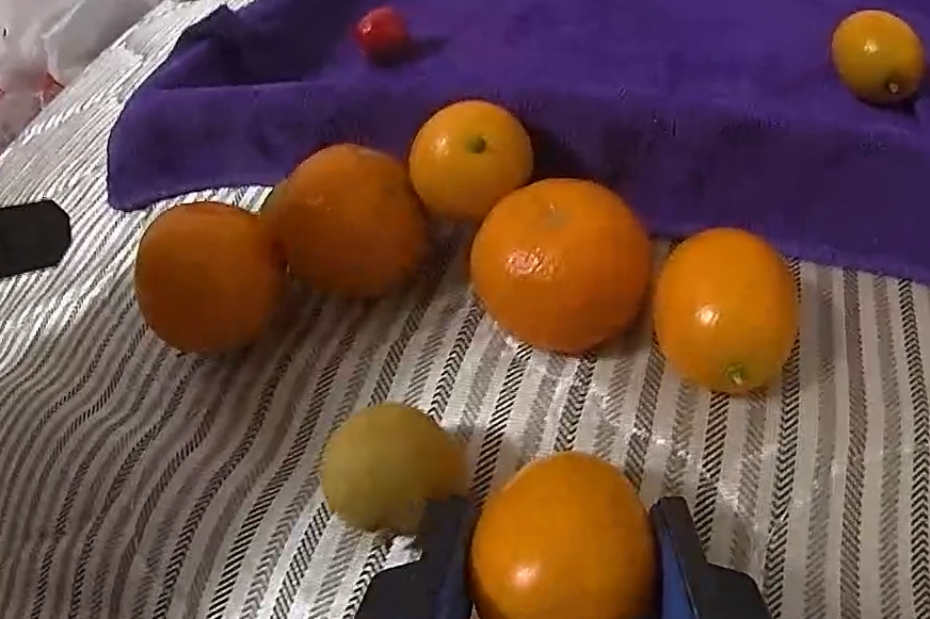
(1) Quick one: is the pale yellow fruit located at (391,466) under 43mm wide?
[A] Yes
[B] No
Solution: [A]
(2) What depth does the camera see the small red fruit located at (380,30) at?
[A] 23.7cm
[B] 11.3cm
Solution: [A]
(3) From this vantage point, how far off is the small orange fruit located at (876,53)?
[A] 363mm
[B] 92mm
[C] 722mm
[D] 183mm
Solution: [D]
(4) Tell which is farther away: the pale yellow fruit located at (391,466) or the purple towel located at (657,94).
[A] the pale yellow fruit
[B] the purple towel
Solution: [B]
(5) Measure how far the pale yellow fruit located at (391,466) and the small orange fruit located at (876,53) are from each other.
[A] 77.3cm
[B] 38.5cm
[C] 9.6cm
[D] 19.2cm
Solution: [D]
